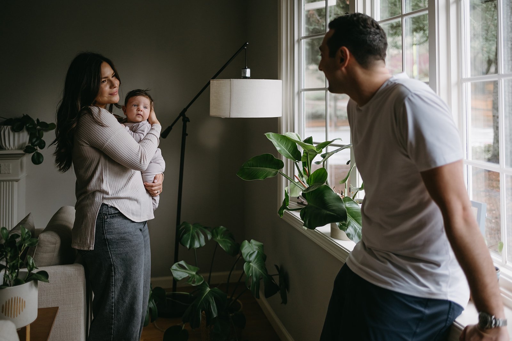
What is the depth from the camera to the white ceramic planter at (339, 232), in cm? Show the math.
Edges: (331, 223), (348, 241)
Actual size parallel to the image plane: about 12.2 cm
Size in the image = sqrt((348 - 331)^2 + (241 - 223)^2) = 25 px
Focal length: about 420 px
Distance from the camera = focal length * actual size / size in the image = 420 * 12.2 / 25 = 205.0 cm
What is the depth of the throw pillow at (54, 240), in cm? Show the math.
Edges: (61, 207), (61, 265)
Actual size parallel to the image plane: about 28.9 cm
Size in the image = 265 - 207 = 58 px
Distance from the camera = focal length * actual size / size in the image = 420 * 28.9 / 58 = 209.3 cm
